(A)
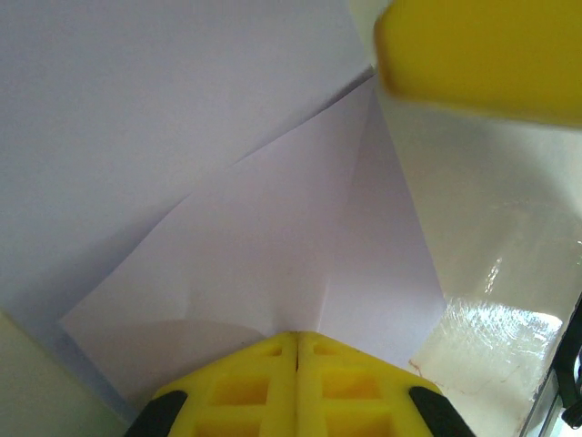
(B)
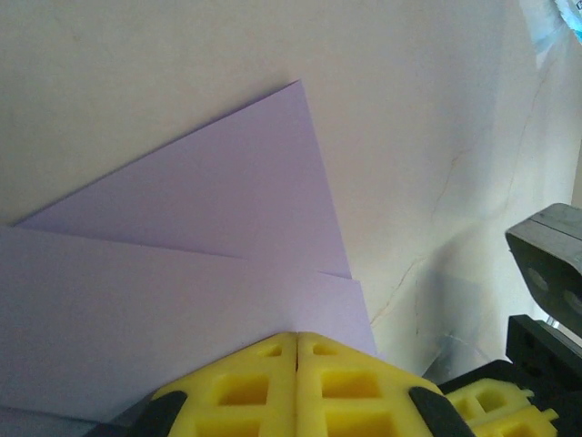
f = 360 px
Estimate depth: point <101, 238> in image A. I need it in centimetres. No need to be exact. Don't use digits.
seven centimetres

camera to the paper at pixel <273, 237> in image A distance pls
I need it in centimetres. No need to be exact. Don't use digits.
nine centimetres

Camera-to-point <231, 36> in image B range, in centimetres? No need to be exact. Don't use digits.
seven centimetres

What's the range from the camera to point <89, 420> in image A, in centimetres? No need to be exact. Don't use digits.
seven centimetres

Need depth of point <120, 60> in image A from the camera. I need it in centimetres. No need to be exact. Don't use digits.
six centimetres

